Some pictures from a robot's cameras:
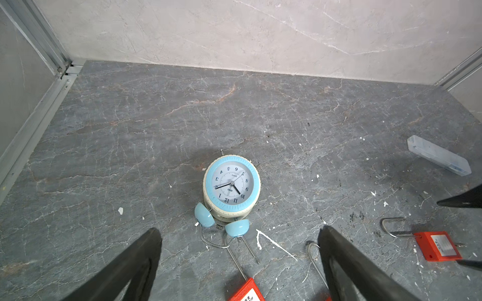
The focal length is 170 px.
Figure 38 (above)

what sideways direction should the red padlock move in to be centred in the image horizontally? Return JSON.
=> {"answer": "left"}
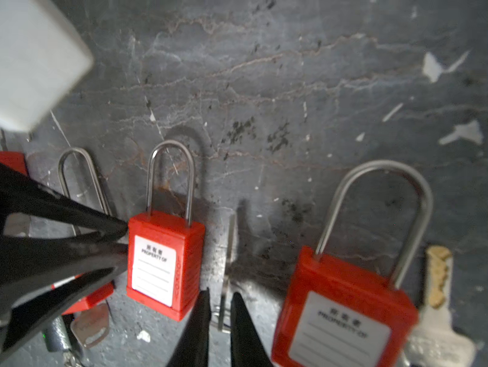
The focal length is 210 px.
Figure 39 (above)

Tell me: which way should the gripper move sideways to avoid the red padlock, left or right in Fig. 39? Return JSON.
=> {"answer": "right"}
